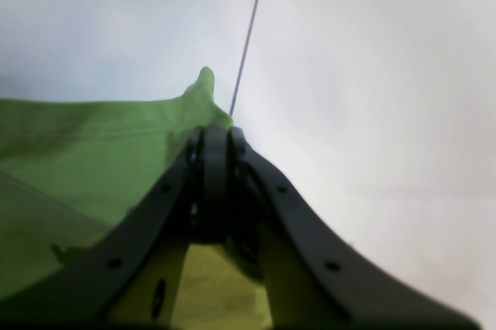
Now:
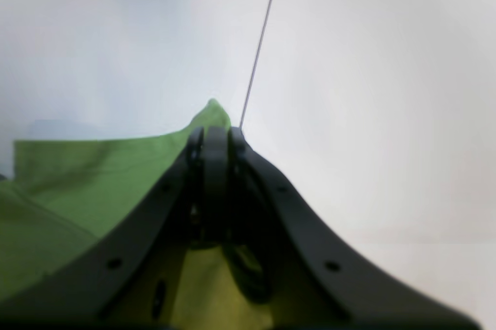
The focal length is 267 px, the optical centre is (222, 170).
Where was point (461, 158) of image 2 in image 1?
[487, 108]
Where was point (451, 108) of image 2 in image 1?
[484, 49]
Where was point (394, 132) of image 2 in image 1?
[416, 78]
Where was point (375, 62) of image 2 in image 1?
out of view
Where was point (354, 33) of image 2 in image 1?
out of view
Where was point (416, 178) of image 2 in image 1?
[435, 130]
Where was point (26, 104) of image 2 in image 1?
out of view
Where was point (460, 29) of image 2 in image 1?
out of view
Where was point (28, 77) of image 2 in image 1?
out of view
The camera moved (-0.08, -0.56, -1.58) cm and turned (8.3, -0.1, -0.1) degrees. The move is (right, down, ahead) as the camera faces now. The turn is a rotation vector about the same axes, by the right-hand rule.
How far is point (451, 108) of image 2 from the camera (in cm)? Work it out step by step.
In image 1: (484, 49)
Lens distortion: too large to triangulate
Estimated depth ≈ 17.2 cm
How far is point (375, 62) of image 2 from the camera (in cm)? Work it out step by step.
In image 1: out of view, so can't triangulate
Estimated depth ≈ 16.8 cm
